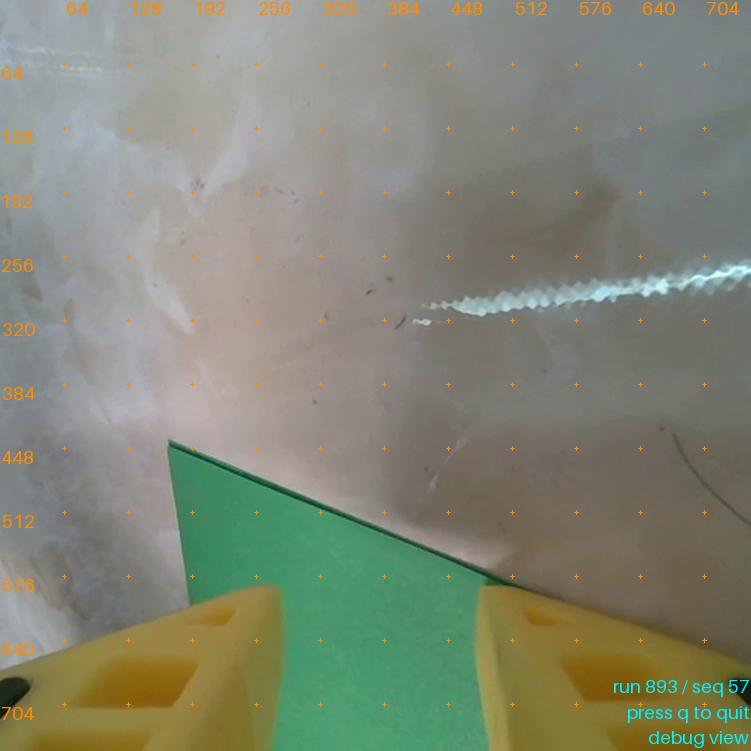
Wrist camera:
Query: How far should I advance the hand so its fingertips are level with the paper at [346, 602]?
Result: 1.3 centimetres
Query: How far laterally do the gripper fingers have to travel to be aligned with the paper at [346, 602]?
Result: left: 0.6 centimetres
